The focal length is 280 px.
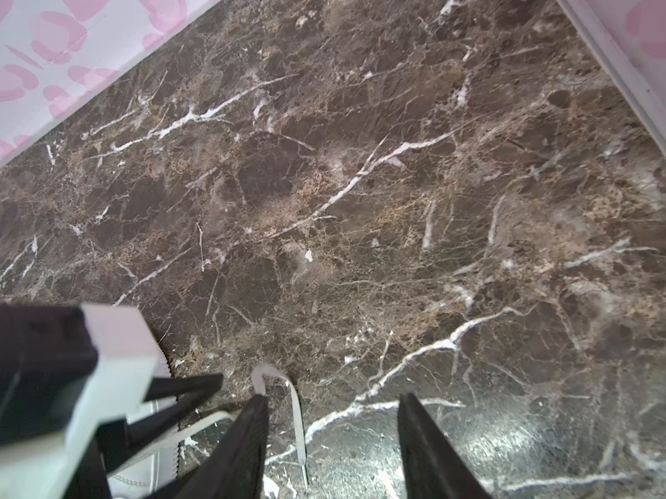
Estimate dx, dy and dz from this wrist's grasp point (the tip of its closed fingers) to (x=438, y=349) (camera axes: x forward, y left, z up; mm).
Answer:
(148, -92, -30)

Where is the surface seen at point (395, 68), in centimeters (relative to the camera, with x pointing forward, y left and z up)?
(28.5, -6.3, 17.2)

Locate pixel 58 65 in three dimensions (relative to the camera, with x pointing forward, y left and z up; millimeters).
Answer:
(396, 391, 245)

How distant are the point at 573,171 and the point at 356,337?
0.739ft

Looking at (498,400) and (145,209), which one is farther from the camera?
(145,209)

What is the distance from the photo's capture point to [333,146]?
29.3 centimetres

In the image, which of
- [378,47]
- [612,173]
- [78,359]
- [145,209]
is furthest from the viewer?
[145,209]

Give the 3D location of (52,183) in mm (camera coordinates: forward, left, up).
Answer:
(411, 415, 92)

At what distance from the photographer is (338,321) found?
0.880 feet

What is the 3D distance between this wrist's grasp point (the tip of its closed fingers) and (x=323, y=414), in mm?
192

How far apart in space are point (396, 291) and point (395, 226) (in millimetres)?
58

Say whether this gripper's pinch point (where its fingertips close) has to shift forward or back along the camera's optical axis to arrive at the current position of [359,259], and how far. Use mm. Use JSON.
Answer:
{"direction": "forward", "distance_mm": 176}

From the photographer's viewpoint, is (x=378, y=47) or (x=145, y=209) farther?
(x=145, y=209)

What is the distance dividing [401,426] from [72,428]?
10.8 centimetres

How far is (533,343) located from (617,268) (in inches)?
3.21

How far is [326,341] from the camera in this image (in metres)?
0.27

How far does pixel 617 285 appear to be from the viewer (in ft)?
0.70

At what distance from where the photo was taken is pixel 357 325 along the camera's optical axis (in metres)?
0.26

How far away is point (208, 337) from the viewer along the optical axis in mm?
305

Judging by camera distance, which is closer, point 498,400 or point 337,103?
point 498,400

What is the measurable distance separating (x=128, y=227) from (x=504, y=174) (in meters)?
0.43

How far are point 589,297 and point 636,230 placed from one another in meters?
0.06

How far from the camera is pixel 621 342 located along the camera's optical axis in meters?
0.21

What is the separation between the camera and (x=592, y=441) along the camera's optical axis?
0.676 feet

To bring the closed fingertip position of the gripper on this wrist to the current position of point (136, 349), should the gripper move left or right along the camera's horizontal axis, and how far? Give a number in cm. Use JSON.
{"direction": "left", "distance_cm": 6.8}

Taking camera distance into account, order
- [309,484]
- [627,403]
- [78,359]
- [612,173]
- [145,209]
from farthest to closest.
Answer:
[145,209], [309,484], [612,173], [627,403], [78,359]

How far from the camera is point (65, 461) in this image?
0.303 feet
